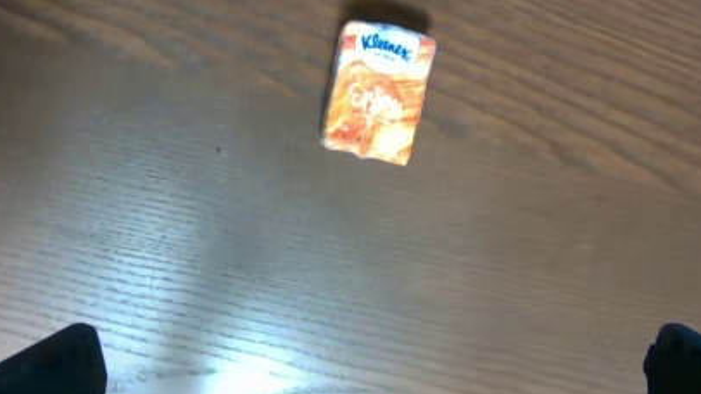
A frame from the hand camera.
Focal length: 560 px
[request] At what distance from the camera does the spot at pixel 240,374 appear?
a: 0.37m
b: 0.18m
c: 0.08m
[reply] a
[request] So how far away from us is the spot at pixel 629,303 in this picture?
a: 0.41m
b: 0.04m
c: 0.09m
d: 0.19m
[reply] a
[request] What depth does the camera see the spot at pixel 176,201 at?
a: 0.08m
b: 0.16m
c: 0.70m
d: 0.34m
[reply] d
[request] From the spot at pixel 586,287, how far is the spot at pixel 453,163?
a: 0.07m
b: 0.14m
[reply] b
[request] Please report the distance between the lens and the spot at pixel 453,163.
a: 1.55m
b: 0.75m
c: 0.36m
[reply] c
